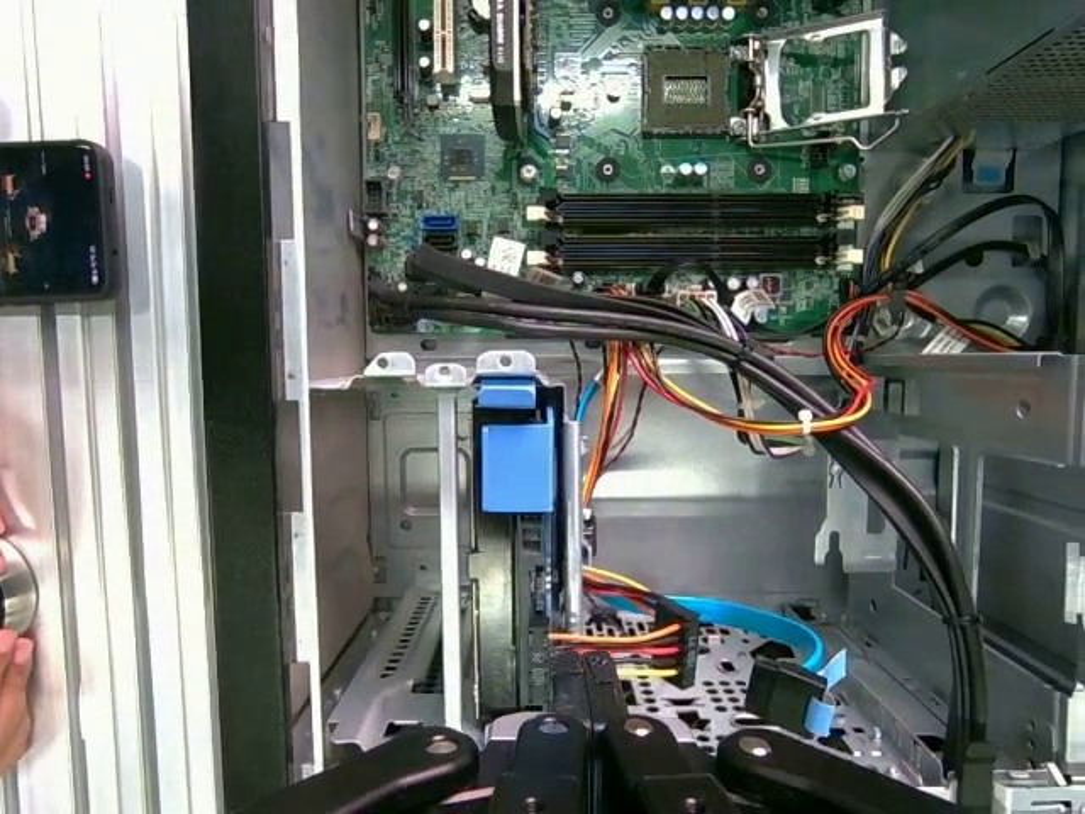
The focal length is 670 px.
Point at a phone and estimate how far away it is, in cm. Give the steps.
Pixel: (58, 211)
Endpoints: (59, 143), (59, 301)
Apparent span = 301 − 143 = 158 px
Actual span ≈ 7.9 cm
Distance = focal length × actual span ÷ apparent span = 670 × 7.9 ÷ 158 = 33.5 cm
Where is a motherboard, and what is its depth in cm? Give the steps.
Pixel: (560, 139)
Endpoints: (365, 166), (860, 166)
Apparent span = 860 − 365 = 495 px
Actual span ≈ 24.5 cm
Distance = focal length × actual span ÷ apparent span = 670 × 24.5 ÷ 495 = 33.2 cm
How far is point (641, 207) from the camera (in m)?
0.326
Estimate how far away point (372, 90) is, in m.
0.328
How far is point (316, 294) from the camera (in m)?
0.274
